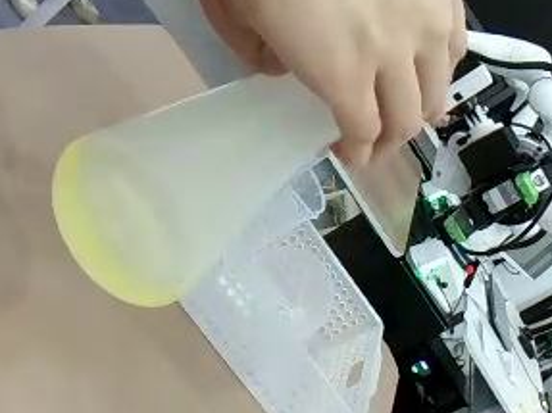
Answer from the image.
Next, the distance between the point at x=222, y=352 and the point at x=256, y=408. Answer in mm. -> 60 millimeters
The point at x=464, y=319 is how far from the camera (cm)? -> 191.8 centimeters
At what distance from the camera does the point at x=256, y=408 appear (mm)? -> 602 millimeters
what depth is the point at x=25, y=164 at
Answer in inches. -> 20.4 inches
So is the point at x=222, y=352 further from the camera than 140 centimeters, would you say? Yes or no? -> no
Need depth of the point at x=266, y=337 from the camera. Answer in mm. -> 577 millimeters
